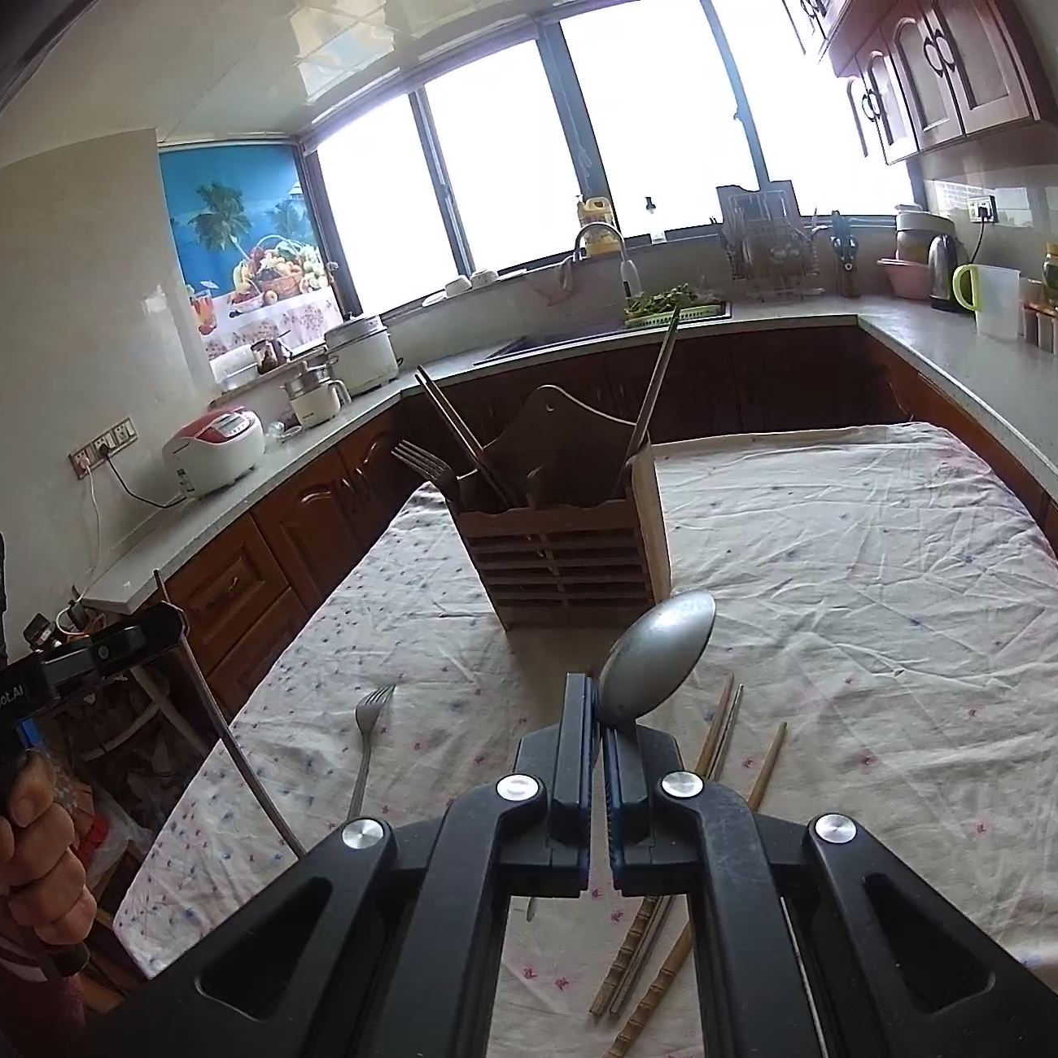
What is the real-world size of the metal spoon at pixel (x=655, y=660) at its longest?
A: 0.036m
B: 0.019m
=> A
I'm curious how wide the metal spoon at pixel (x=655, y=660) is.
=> 0.017m.
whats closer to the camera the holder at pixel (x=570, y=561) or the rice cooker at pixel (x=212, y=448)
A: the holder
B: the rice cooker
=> A
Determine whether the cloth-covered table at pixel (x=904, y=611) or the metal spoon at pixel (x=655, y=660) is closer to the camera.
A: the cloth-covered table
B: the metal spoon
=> B
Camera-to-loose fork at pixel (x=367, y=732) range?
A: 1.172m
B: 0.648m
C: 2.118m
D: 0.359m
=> D
